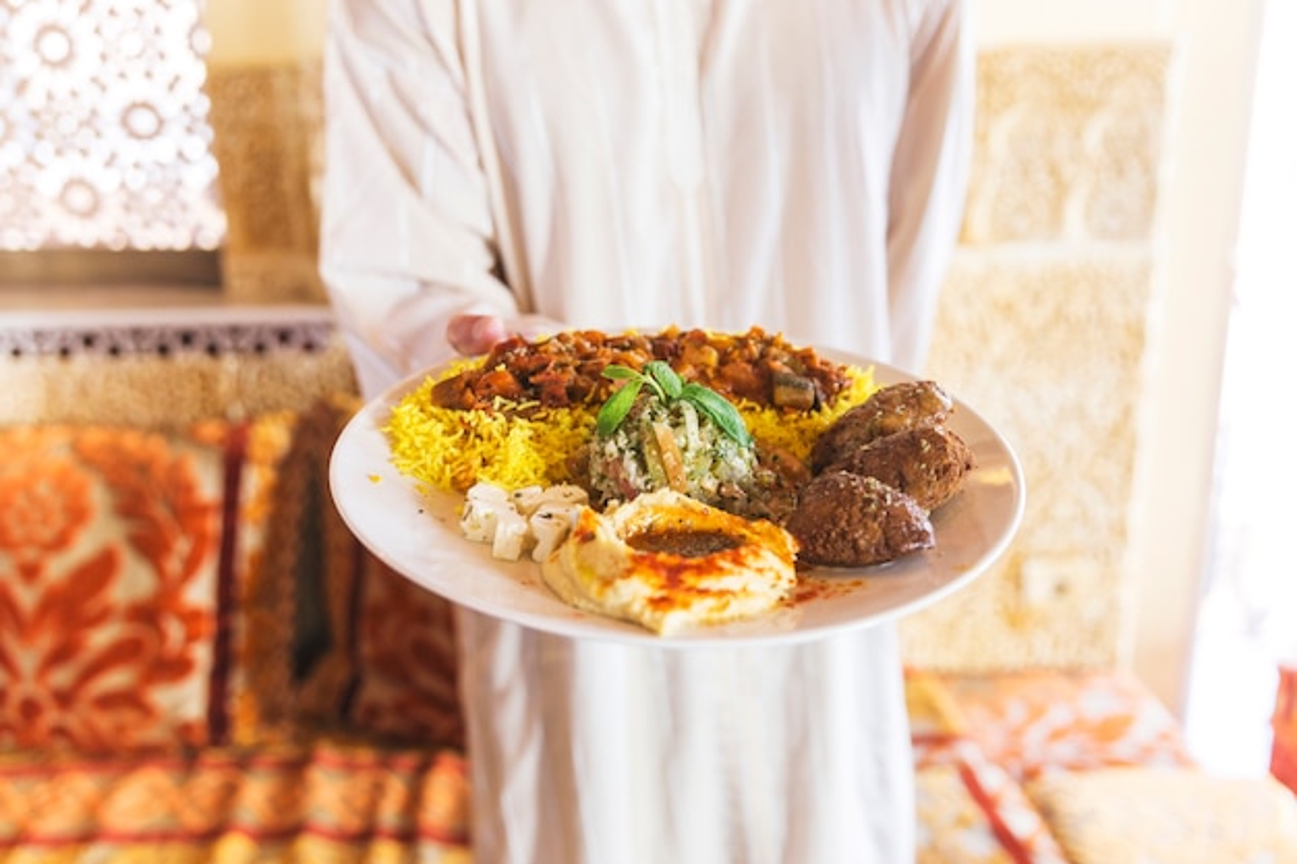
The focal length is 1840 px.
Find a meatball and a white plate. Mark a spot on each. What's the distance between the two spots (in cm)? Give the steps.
Meatball: pixel (856, 523), depth ≈ 77.9 cm
White plate: pixel (529, 601), depth ≈ 75.8 cm
Offset in the image plane ≈ 14.1 cm
Depth offset = 77.9 - 75.8 = 2.1 cm
Total distance = √(offset in the image plane² + depth offset²) = √(14.1² + 2.1²) = 14.3 cm
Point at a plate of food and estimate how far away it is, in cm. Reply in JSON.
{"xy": [678, 490], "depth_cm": 82.9}
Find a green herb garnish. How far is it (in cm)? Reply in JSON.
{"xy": [668, 396], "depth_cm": 84.7}
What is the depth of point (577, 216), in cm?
108.7
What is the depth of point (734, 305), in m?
1.121
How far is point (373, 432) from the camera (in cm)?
88.6
